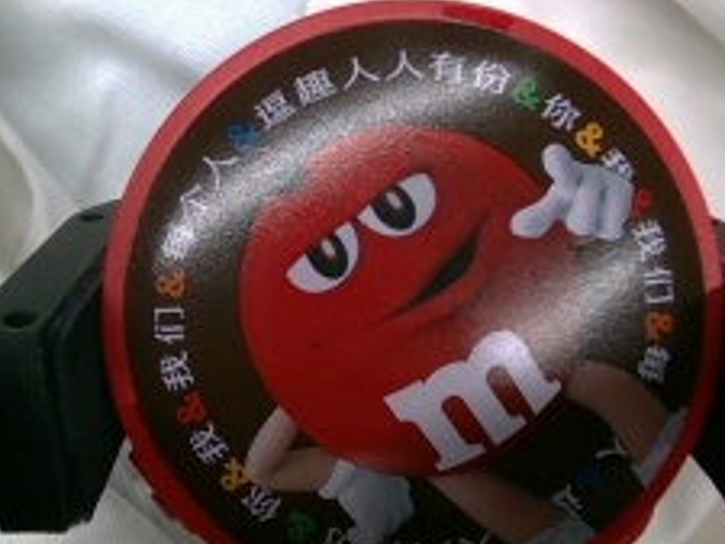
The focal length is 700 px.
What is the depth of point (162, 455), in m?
0.07
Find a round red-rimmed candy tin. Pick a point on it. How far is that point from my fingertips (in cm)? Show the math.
Where the fingertips would meet: pixel (407, 257), depth ≈ 11.2 cm
Round red-rimmed candy tin: pixel (414, 297), depth ≈ 7.3 cm
Ahead = object depth - fingertip depth = 7.3 - 11.2 = -3.9 cm
Right of the fingertips ≈ -0.3 cm
Down from the fingertips ≈ 0.4 cm
Total distance = √(ahead² + right² + down²) = √((-3.9)² + (-0.3)² + 0.4²) = 3.9 cm
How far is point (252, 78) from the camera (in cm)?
7.3
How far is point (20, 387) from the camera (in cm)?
6.9
